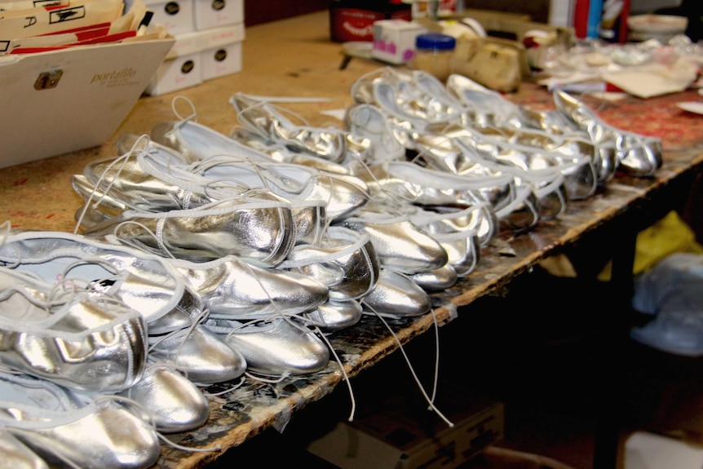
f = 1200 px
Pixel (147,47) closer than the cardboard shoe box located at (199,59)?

Yes

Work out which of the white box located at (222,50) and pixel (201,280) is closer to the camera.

Pixel (201,280)

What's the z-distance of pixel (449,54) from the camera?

~2.18 metres

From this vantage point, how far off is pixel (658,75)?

~2.24 metres

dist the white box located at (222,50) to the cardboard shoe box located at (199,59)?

~0.07 metres

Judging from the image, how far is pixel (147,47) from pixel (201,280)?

~0.51 metres

